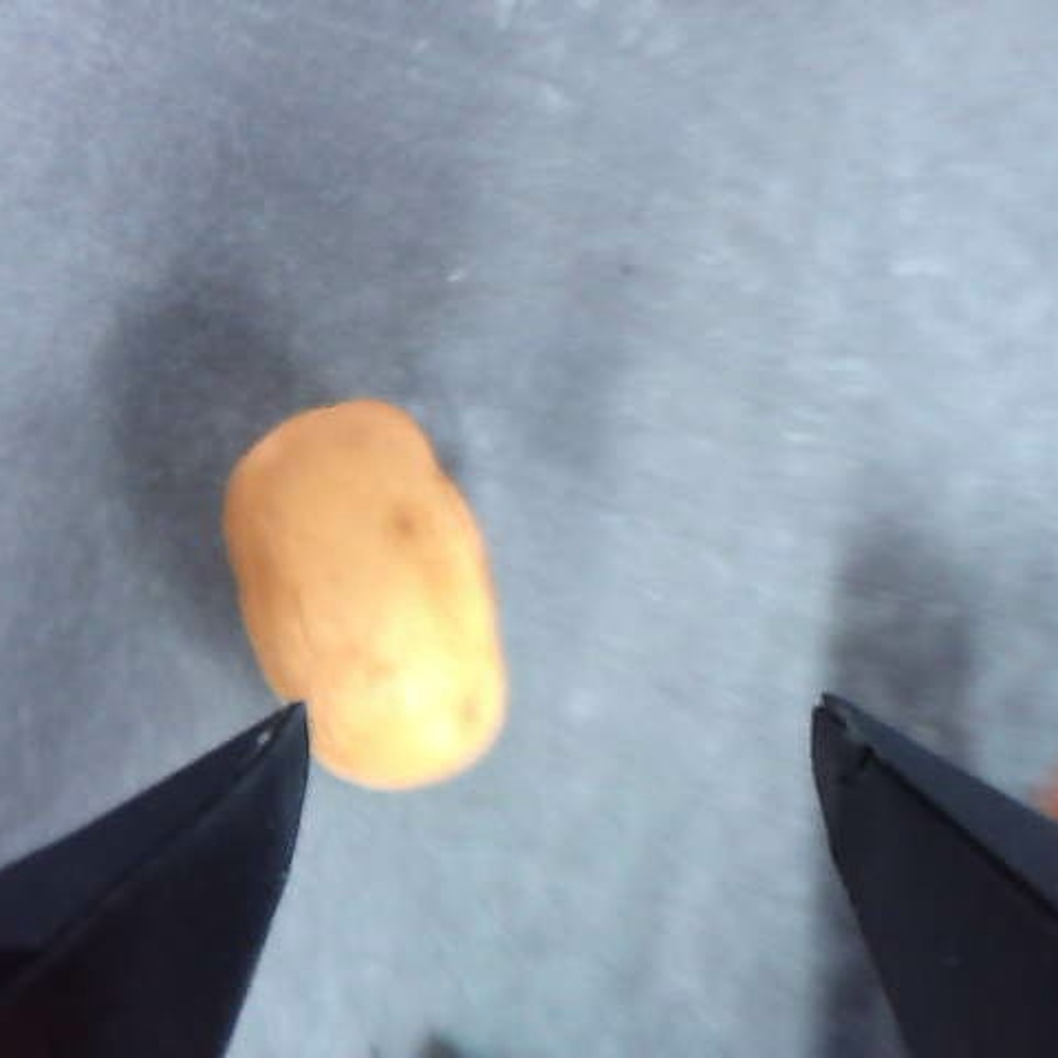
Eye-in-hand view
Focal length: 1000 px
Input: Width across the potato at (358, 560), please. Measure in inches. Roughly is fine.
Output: 2
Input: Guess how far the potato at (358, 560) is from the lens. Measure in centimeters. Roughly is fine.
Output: 22
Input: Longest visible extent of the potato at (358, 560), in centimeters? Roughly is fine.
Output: 9
